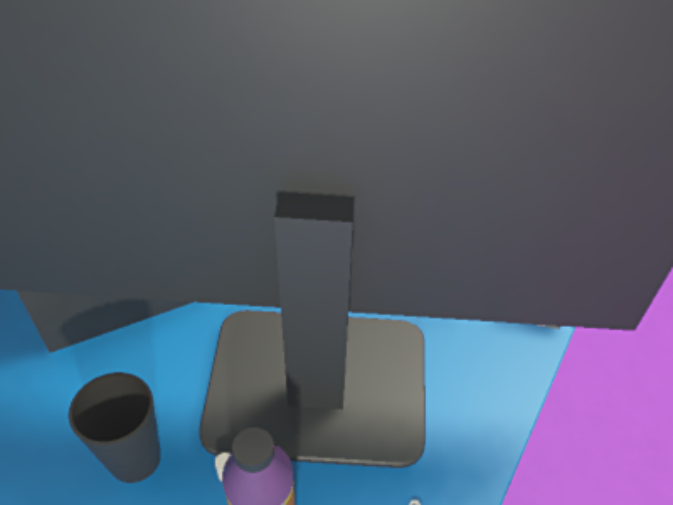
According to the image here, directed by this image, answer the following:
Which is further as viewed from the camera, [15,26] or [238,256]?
[238,256]

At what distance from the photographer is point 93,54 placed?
1.477ft

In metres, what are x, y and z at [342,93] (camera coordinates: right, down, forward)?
(0.004, -0.100, 0.457)

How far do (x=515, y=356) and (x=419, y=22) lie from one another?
0.451 meters

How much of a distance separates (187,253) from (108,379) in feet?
0.468

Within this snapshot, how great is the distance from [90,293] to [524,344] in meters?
0.448

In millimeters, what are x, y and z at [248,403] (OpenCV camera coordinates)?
(-87, 150, 714)

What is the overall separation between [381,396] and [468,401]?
0.300 feet

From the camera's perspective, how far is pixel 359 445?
2.248 ft

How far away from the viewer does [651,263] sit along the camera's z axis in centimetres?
55.5

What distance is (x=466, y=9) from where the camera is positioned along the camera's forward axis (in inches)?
16.03

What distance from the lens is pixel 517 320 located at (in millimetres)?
624

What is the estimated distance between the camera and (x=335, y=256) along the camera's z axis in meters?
0.536

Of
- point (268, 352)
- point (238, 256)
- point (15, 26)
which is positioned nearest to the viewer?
point (15, 26)

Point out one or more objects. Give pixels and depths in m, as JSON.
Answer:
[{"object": "cup", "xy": [116, 418], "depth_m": 0.669}, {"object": "bottle", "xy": [259, 492], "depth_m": 0.538}, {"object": "monitor", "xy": [320, 101], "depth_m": 0.463}]

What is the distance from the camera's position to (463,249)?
0.559 meters

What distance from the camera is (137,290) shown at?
0.629 m

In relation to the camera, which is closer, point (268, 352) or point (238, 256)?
point (238, 256)
